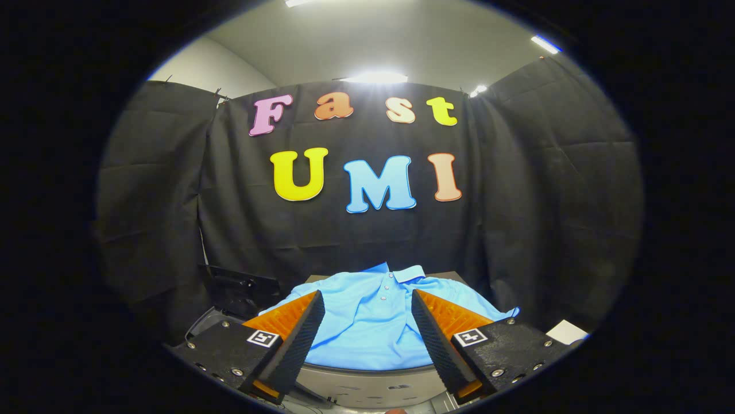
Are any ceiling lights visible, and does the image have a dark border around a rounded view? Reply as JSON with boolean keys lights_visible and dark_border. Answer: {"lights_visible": true, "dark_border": true}
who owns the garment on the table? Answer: can't tell from the photo
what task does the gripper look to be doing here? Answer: probably folding or handling a shirt
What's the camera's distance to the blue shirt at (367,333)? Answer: around 21.1 centimeters
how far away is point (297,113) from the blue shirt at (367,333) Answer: around 118.7 centimeters
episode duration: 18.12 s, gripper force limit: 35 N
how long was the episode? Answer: 18.12 s
